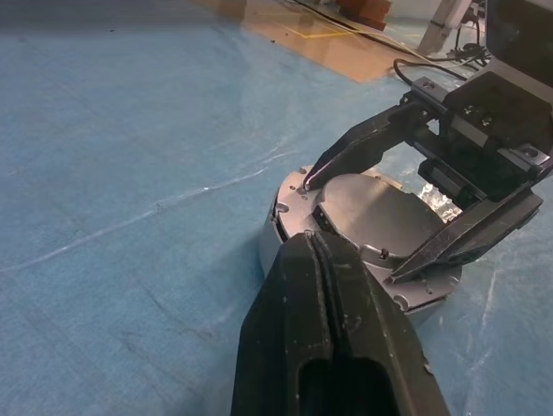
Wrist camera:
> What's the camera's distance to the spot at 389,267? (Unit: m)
0.160
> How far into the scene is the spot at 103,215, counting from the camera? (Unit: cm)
19.2
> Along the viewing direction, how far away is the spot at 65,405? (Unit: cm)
11.9
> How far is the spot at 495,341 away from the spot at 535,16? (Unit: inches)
6.3
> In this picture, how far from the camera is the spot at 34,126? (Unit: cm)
23.7
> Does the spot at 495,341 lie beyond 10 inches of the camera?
no
